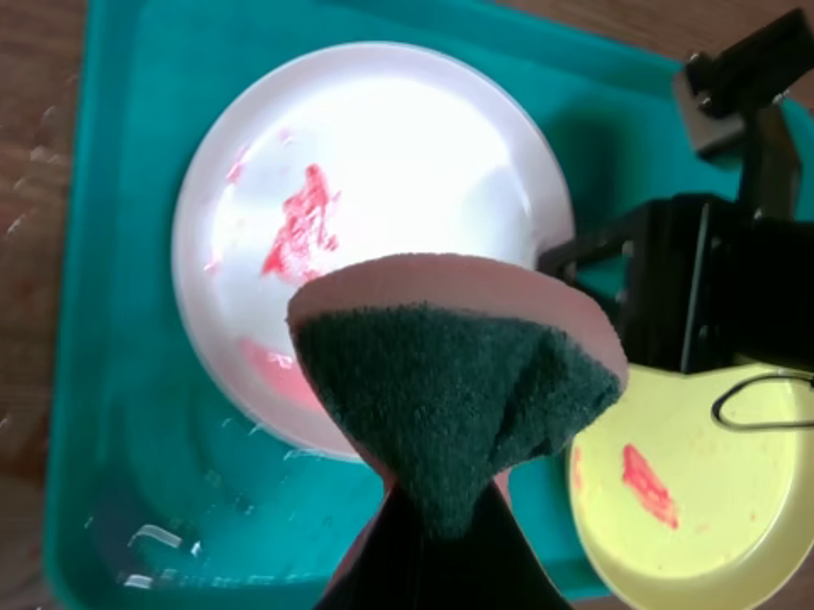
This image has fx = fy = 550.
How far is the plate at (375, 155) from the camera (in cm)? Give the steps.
Actual size ≈ 18.9 cm
Edges: (207, 369), (490, 80)
Size in the image = sqrt((490 - 207)^2 + (369 - 80)^2) = 404 px
Depth = focal length * actual size / size in the image = 550 * 18.9 / 404 = 25.7 cm
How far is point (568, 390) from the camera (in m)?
0.077
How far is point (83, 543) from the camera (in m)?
0.232
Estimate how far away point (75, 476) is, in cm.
22.9
